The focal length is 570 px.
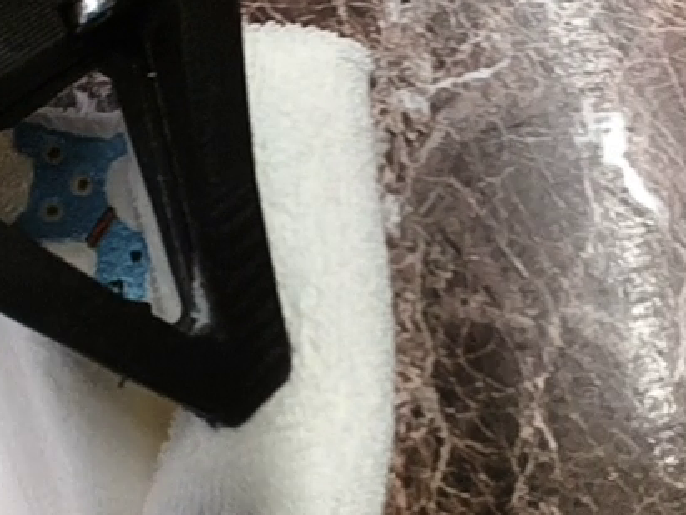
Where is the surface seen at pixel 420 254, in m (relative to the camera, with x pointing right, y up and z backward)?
(0.016, 0.001, -0.121)

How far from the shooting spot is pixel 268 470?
0.293 feet

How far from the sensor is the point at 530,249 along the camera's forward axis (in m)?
0.117

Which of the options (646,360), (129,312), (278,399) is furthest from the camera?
(646,360)

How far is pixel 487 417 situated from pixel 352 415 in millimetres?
39

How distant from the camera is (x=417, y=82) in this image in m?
0.124

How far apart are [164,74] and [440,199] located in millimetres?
69

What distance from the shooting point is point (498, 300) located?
0.118 m

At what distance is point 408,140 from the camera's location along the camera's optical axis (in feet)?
0.404

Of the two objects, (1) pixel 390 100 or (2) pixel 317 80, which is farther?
(1) pixel 390 100

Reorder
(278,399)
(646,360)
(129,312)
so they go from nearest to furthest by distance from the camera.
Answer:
(129,312), (278,399), (646,360)

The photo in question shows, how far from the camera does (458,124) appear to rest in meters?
0.122

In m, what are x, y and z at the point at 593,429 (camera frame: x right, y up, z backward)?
(0.055, -0.037, -0.112)

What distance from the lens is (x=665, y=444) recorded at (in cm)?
10.9

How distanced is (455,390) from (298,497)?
44 mm

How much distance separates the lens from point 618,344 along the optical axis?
0.371 feet

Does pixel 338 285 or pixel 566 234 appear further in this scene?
pixel 566 234

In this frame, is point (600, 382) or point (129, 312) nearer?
point (129, 312)

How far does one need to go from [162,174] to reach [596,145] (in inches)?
3.60

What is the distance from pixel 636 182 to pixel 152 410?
0.115m

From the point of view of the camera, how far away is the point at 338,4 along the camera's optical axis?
12.8 centimetres

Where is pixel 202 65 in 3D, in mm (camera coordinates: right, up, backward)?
(-18, 24, -68)

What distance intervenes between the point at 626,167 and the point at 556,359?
4.5 cm
